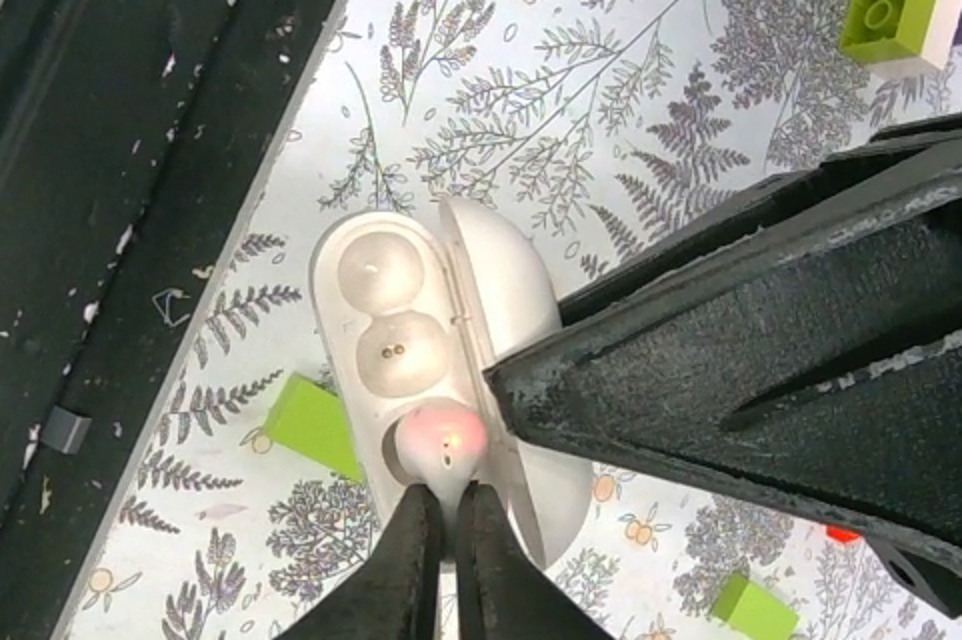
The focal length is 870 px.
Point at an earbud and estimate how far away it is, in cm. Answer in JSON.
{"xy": [443, 431], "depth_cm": 14.3}
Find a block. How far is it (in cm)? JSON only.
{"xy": [755, 613], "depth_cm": 44.3}
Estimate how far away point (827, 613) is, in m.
0.491
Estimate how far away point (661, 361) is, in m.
0.131
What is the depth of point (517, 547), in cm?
10.9
